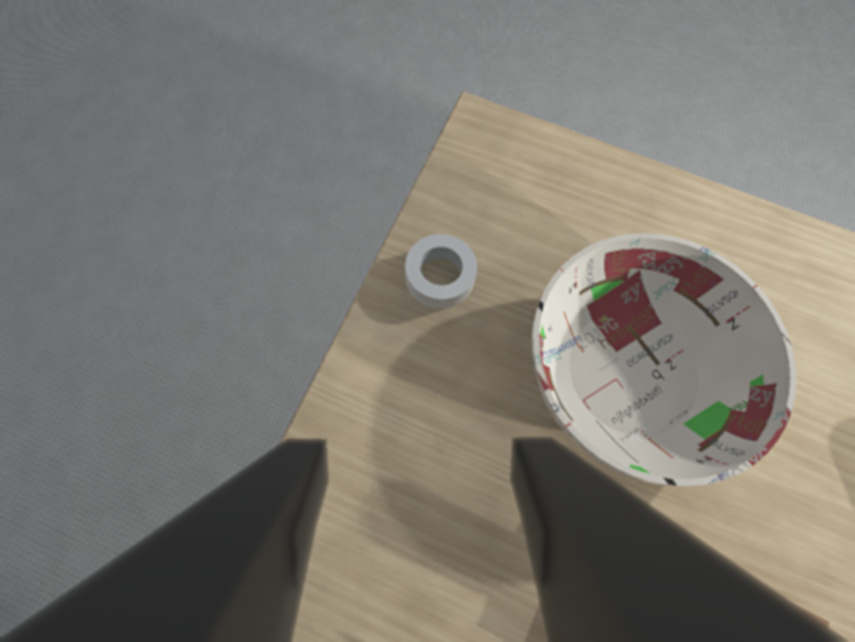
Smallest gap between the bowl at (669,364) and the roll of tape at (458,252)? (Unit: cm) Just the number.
5
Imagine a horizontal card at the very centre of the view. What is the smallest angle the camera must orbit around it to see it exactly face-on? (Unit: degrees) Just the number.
21
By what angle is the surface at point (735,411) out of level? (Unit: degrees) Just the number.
49
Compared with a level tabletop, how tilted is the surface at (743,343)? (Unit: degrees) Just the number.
56
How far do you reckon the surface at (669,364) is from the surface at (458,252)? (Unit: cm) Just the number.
17
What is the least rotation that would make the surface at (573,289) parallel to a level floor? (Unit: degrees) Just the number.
54
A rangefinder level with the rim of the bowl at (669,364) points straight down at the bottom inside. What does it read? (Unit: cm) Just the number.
5
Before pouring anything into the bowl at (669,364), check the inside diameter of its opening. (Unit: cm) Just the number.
16
